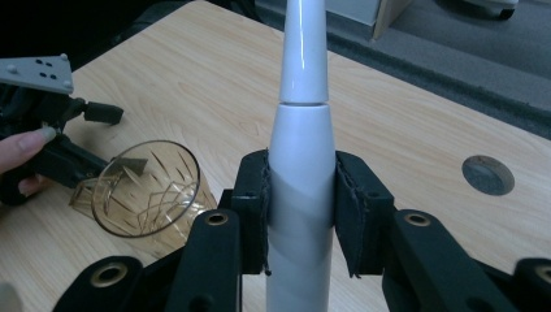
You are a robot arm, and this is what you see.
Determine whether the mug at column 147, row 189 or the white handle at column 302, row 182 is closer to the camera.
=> the white handle
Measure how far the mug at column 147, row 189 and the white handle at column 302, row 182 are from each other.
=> 196 mm
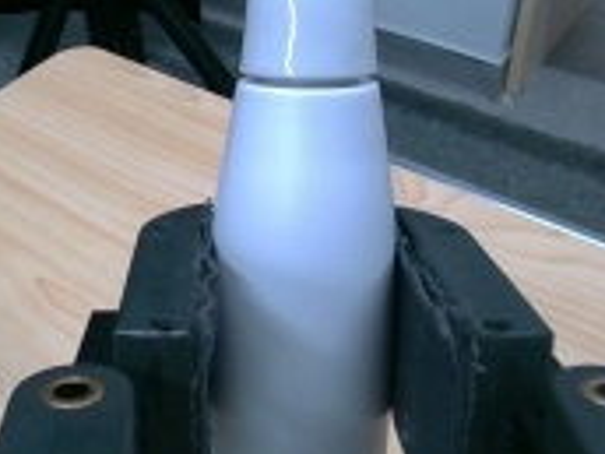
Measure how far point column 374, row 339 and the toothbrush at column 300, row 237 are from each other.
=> 17 mm
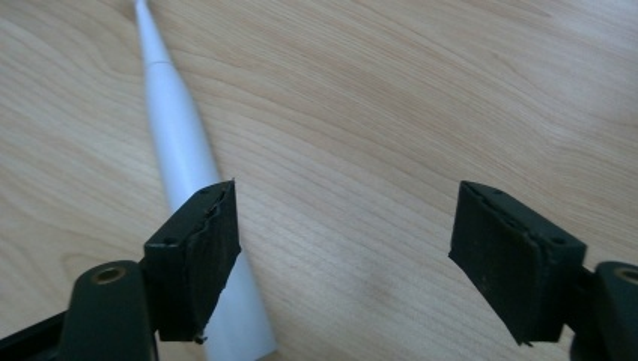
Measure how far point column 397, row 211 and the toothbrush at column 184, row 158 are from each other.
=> 106 mm
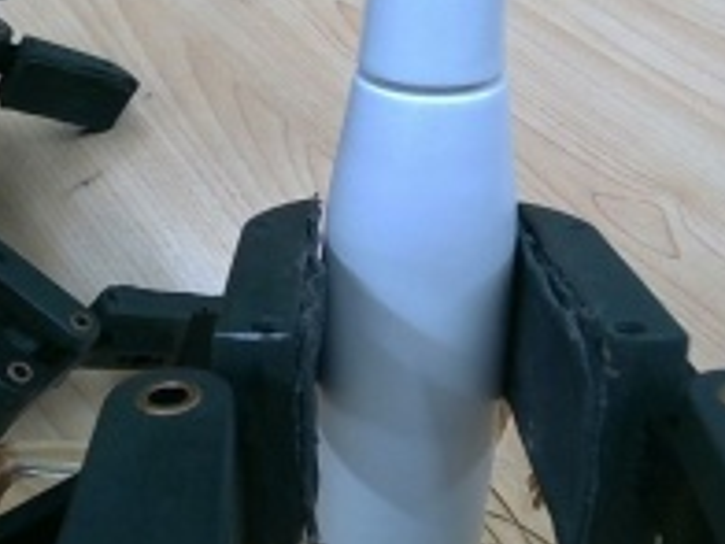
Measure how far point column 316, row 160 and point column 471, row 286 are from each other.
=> 179 mm
